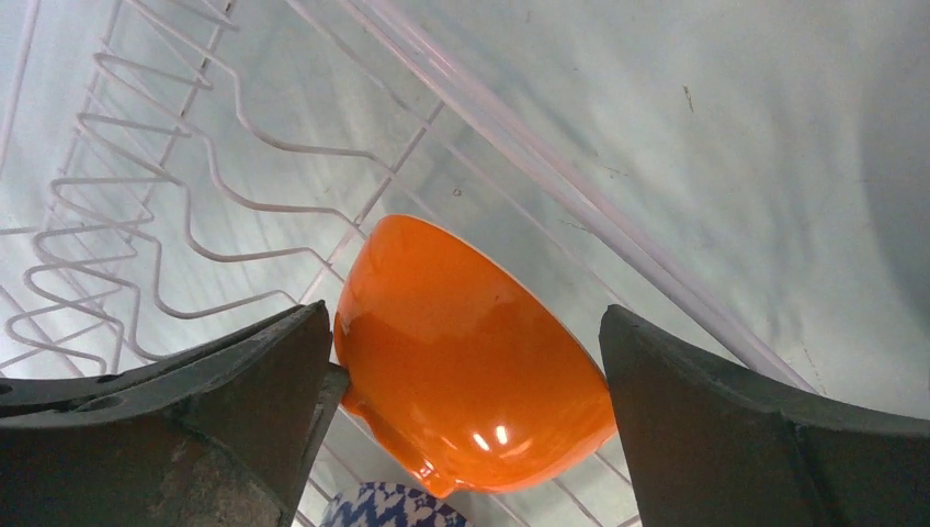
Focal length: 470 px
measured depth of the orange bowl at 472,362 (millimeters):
142
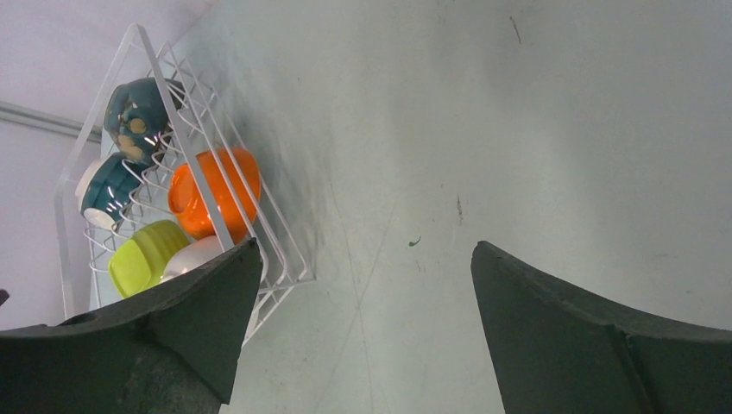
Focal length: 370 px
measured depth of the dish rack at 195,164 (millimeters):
333
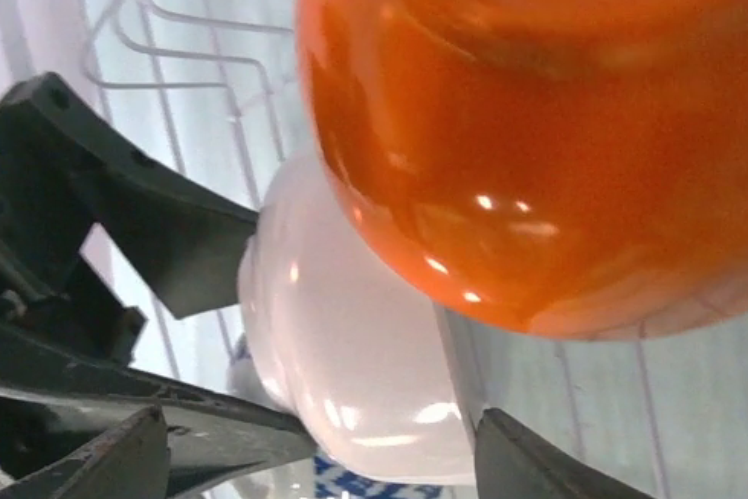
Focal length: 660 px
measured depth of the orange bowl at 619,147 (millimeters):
95
